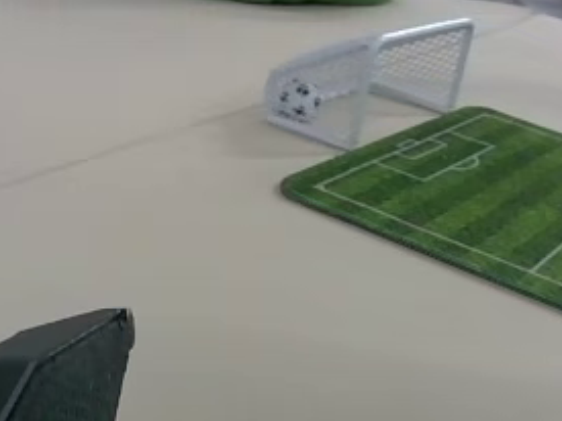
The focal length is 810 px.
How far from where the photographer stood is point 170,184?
1.202 ft

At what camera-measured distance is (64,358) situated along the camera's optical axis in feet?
0.264

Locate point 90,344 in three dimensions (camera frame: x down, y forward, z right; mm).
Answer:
(15, 89, -21)

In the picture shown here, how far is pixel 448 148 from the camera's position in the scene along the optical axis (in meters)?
0.437

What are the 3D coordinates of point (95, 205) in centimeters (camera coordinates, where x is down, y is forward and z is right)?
(-0.2, 34.3, -7.6)

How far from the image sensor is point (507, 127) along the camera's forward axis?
0.483 meters

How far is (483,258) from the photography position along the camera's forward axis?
322 millimetres

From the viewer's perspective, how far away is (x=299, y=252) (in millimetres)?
319

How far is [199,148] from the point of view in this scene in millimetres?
410

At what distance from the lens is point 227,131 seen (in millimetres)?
435

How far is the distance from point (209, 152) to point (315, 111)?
0.071 m

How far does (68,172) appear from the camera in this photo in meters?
0.371

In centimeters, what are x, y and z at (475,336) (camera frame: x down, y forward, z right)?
(4.3, 27.2, 6.7)
